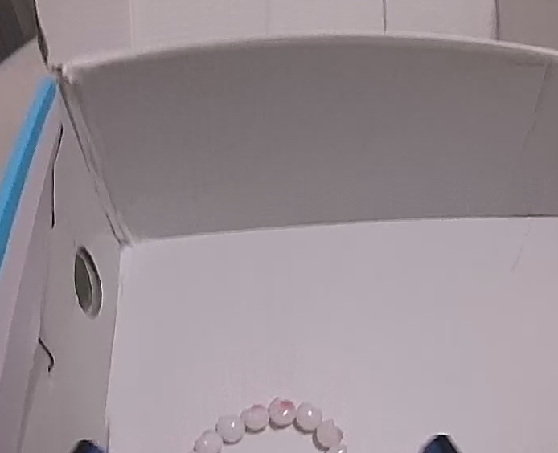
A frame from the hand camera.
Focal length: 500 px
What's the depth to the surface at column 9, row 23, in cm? 60.6 cm.
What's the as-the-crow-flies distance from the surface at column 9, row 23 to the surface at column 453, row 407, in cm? 72.9 cm.
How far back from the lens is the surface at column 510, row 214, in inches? 11.7 in.
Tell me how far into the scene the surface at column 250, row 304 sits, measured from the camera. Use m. 0.256 m.
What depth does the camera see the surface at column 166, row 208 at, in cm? 26.8 cm.
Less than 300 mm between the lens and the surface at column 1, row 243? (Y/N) Y.
